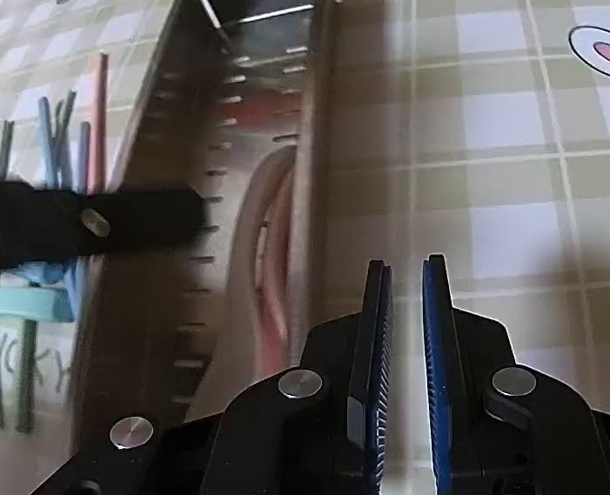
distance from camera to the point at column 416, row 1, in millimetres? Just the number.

281

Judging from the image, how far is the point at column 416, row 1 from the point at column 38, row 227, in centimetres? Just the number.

25.0

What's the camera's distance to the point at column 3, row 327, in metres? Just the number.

0.268

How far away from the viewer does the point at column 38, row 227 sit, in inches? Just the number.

4.4

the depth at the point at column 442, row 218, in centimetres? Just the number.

21.5

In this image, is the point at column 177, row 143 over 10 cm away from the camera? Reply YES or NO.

YES

